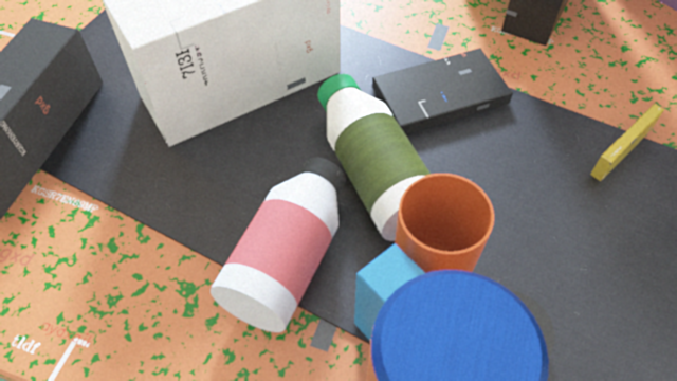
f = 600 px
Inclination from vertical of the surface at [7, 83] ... 90 degrees
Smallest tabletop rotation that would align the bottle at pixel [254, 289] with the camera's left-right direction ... 66 degrees
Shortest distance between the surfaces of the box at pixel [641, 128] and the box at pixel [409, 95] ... 8.2 cm
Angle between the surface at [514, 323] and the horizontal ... 0 degrees
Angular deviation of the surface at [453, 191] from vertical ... 1 degree
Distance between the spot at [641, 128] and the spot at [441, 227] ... 17.0 cm
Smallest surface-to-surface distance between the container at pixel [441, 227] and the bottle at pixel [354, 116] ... 0.5 cm
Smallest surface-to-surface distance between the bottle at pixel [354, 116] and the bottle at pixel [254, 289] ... 0.4 cm
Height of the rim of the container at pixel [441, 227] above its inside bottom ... 7.3 cm
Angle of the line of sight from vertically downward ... 34 degrees
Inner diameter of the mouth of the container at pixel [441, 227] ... 4.8 cm
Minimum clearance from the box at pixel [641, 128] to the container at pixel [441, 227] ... 12.1 cm
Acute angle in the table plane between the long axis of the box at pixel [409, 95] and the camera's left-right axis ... 20 degrees
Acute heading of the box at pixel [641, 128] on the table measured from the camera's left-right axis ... 44 degrees
